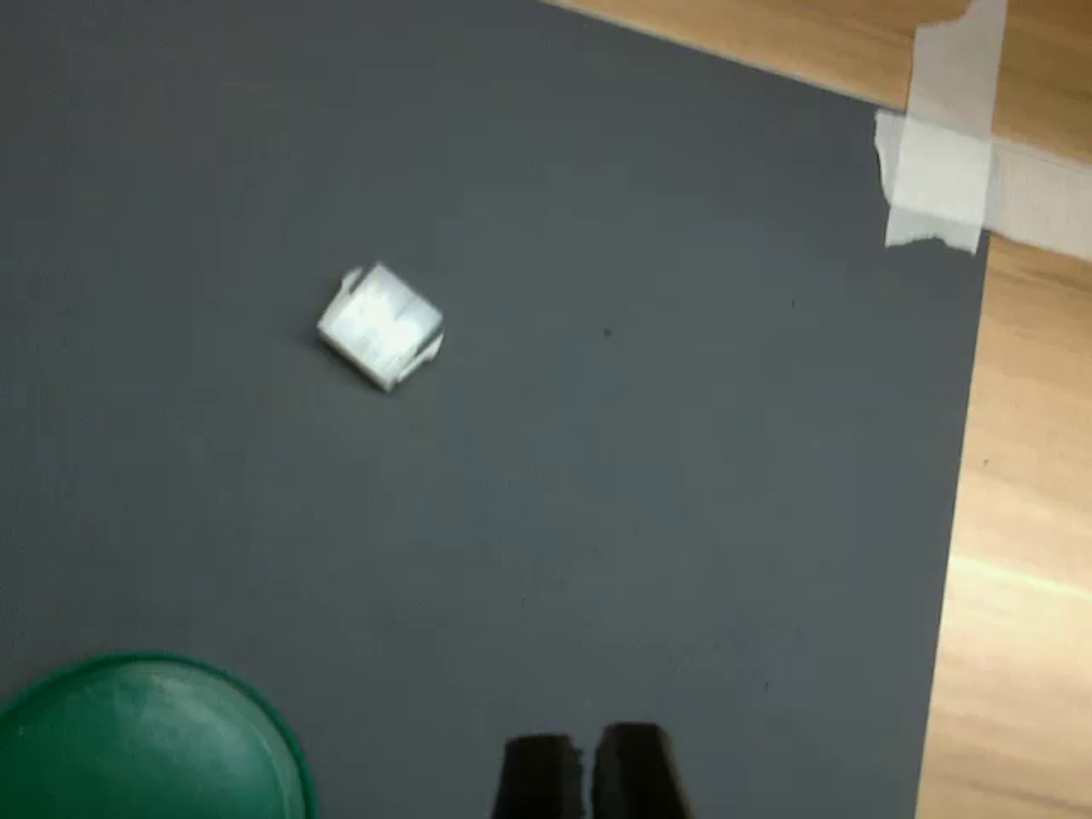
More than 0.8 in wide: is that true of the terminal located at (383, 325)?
Yes.
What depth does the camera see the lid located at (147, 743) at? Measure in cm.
25.3 cm.
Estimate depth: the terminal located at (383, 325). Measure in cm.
27.6 cm.
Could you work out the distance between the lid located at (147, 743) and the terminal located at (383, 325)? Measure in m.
0.118 m.
